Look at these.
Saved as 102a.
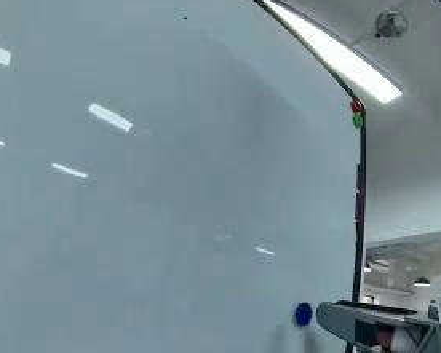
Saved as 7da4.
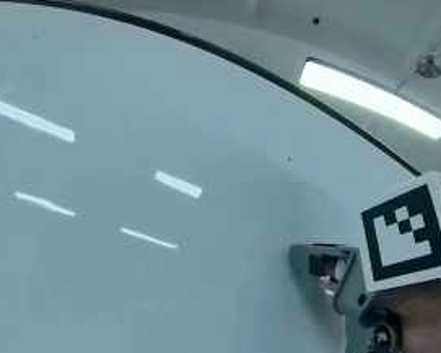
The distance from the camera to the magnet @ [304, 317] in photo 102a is 24.7 cm.
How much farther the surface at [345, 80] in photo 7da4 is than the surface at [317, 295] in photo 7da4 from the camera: 122.1 cm.
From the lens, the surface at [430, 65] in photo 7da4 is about 115.0 cm away.
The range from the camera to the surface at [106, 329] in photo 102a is 15.2 cm.
